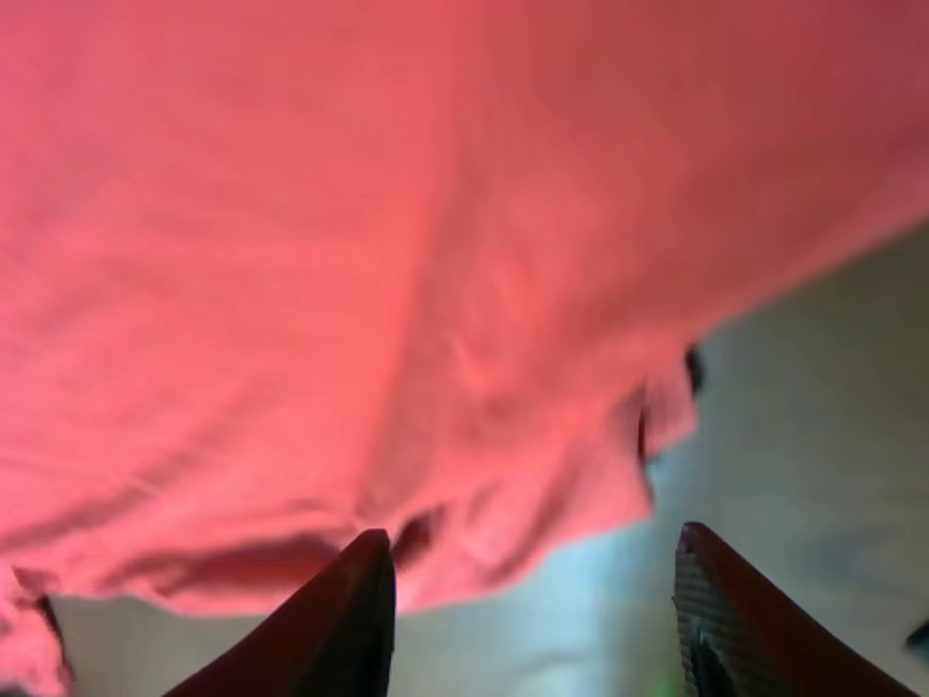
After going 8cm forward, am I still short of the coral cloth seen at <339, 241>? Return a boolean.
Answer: true
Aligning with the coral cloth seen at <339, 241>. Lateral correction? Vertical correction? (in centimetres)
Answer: left by 6.7, up by 1.4
